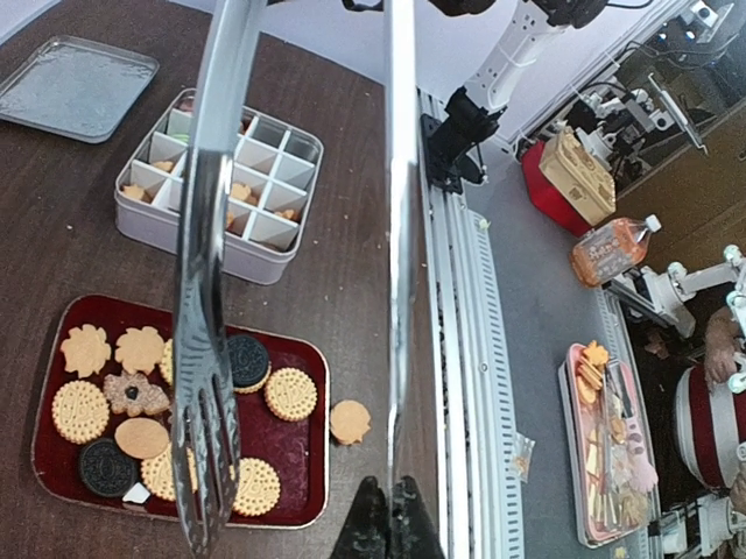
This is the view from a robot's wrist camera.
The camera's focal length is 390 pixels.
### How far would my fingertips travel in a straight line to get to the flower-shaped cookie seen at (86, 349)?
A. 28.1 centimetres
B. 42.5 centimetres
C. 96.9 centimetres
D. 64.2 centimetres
A

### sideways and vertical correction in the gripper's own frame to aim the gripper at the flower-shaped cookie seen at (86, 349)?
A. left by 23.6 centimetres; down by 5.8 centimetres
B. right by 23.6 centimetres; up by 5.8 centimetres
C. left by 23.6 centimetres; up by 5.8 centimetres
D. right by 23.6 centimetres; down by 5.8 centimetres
A

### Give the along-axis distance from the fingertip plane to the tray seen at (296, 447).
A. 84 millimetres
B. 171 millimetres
B

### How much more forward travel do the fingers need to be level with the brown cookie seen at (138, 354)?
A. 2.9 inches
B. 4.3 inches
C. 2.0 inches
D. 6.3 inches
D

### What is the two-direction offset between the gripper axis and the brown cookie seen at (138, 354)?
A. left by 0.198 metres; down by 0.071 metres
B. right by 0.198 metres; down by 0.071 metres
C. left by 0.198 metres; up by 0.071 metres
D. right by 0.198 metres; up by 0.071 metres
A

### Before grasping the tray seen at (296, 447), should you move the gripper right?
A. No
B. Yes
A

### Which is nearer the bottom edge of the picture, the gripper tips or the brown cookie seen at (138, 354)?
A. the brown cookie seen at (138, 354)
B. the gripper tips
B

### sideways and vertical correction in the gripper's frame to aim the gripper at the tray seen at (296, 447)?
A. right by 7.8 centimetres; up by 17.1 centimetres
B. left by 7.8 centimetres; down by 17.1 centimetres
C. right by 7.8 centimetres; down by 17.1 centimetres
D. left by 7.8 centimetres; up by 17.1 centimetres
B

